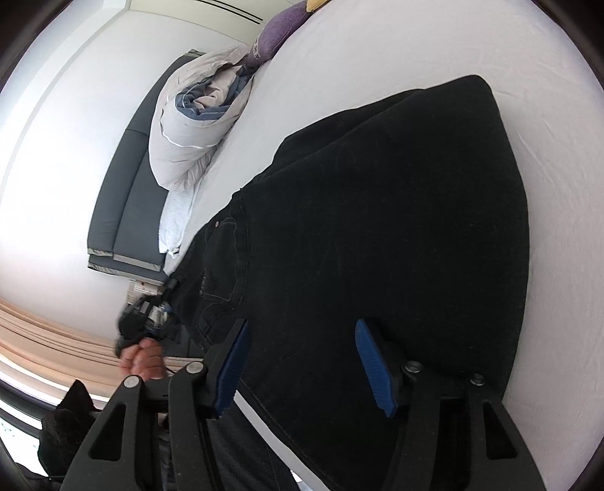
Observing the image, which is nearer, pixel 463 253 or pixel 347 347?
pixel 463 253

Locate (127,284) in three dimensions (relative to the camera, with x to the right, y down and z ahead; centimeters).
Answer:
(-128.7, 16.6, 134.0)

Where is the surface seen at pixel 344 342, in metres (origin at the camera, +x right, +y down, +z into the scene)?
(0.025, 0.047, 0.125)

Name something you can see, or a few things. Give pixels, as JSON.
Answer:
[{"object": "white bed", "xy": [396, 45]}]

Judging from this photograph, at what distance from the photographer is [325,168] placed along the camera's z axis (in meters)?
0.157

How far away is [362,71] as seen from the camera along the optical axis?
189 millimetres

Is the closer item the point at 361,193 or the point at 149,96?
the point at 361,193

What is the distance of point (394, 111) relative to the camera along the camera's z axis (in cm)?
10.7

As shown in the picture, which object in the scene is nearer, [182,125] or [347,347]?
[347,347]

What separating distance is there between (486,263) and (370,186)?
3.06 inches

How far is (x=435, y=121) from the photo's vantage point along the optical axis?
8.7 centimetres

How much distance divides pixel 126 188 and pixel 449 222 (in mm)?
1749

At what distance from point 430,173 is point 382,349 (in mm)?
83

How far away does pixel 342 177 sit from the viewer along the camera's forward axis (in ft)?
0.473

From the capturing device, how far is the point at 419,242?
0.099 metres

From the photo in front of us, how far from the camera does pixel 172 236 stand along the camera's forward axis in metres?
1.062

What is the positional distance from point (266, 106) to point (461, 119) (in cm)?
51.5

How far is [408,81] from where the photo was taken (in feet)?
0.450
